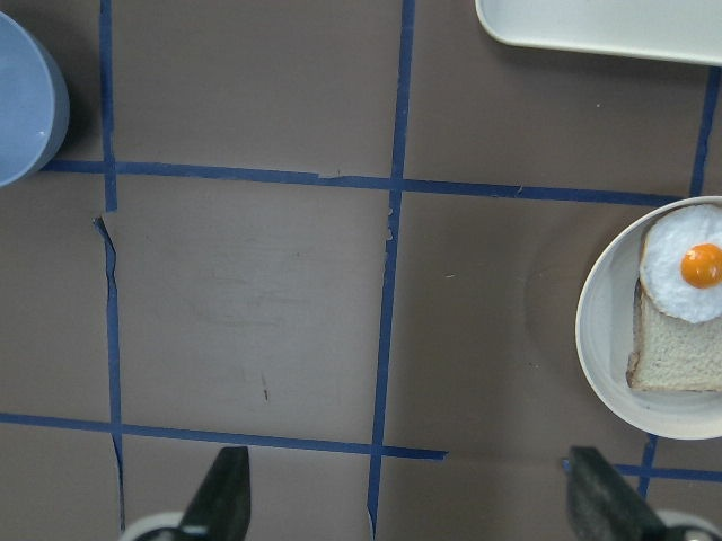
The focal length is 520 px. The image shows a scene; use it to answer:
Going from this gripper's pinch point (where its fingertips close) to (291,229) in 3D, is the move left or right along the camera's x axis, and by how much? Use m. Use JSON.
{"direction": "left", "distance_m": 0.074}

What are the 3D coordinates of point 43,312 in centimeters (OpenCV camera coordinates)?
(-28.6, 3.6, 46.7)

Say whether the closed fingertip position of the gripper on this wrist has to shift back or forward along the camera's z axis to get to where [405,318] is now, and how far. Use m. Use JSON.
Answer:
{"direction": "forward", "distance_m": 0.297}

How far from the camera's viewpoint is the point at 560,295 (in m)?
0.45

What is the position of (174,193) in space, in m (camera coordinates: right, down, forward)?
(-0.160, -0.067, 0.442)

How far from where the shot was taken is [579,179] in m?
0.43

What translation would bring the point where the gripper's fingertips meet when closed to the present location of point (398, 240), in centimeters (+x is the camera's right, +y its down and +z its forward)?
(1.7, -8.5, 28.3)

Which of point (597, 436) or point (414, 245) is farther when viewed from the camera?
point (597, 436)

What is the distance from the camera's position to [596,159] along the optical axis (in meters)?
0.42

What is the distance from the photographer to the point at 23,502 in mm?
507

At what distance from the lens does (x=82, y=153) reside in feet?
1.43

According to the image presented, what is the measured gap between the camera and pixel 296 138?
429mm

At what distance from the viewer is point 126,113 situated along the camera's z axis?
1.408 feet

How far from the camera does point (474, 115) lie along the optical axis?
0.42 meters

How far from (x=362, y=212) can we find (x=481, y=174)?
10.2 centimetres

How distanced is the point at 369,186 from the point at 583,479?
32.9 centimetres

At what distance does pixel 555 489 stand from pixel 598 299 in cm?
18.9

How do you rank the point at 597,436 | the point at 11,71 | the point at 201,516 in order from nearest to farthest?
the point at 201,516 → the point at 11,71 → the point at 597,436

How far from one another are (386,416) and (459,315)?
11.5 centimetres

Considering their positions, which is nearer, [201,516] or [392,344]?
[201,516]

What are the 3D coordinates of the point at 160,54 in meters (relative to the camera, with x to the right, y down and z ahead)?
(-0.163, -0.175, 0.419)

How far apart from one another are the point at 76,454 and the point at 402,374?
31.9 centimetres

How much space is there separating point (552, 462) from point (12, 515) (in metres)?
0.52

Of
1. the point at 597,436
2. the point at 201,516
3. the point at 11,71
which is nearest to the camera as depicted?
the point at 201,516

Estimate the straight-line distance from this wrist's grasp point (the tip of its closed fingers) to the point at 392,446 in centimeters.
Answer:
33.8

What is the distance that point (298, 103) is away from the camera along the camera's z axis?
1.390 ft

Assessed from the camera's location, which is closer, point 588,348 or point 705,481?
point 588,348
